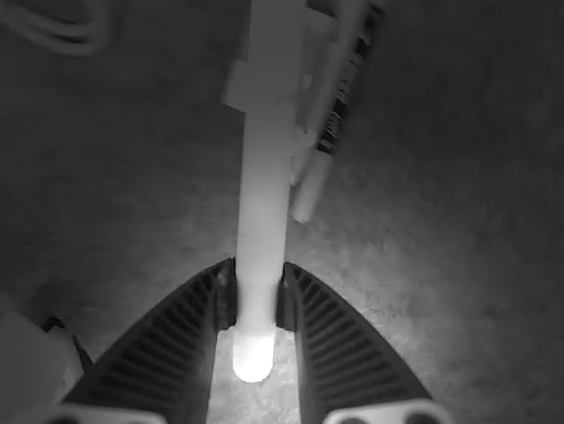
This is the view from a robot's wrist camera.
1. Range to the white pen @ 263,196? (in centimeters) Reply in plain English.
Roughly 12.2 centimetres.
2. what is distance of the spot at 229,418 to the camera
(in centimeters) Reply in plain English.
29.3 centimetres, roughly.
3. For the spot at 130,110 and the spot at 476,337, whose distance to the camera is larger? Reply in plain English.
The spot at 476,337, by depth.
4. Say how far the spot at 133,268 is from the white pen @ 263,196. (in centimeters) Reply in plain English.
Approximately 15.1 centimetres.
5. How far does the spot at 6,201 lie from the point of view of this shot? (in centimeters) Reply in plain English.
I'd say 22.7 centimetres.
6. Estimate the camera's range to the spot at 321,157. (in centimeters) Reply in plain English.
That's 23.4 centimetres.
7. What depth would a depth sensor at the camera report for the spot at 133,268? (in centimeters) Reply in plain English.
I'd say 24.6 centimetres.
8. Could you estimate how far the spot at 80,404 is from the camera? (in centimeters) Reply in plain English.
Maybe 7.8 centimetres.
